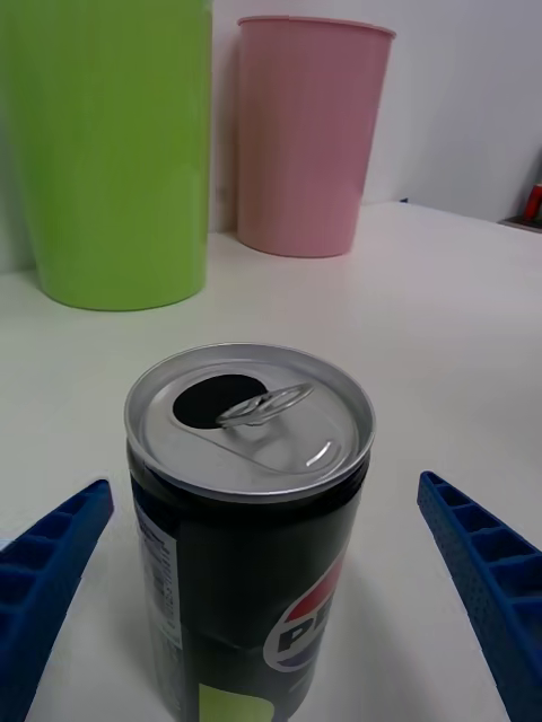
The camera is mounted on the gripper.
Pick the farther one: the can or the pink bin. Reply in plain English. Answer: The pink bin is further away.
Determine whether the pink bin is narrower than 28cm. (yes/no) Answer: yes
